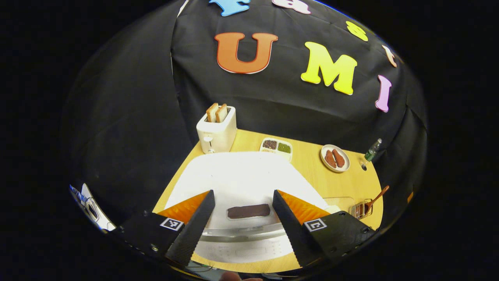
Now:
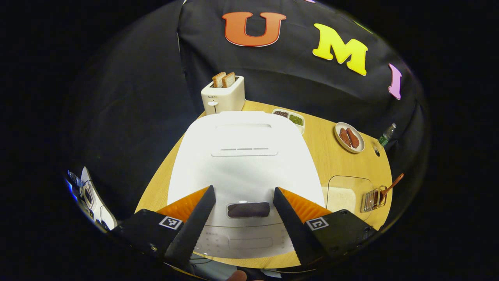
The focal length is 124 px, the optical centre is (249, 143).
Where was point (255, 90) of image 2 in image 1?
[246, 119]
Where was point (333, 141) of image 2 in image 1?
[319, 164]
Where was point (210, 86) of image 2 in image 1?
[204, 119]
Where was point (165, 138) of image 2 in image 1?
[161, 163]
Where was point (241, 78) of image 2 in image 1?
[232, 109]
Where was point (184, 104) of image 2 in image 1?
[178, 131]
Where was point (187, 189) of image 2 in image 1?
hidden
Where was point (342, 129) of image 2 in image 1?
[328, 151]
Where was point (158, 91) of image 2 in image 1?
[153, 117]
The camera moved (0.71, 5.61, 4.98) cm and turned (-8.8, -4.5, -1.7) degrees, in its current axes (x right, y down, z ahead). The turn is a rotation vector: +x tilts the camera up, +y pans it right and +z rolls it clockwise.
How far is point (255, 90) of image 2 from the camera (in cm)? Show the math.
In image 1: (246, 119)
Lens distortion: too large to triangulate
Estimated depth ≈ 59.1 cm
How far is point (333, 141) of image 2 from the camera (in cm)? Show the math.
In image 1: (319, 164)
Lens distortion: too large to triangulate
Estimated depth ≈ 44.1 cm
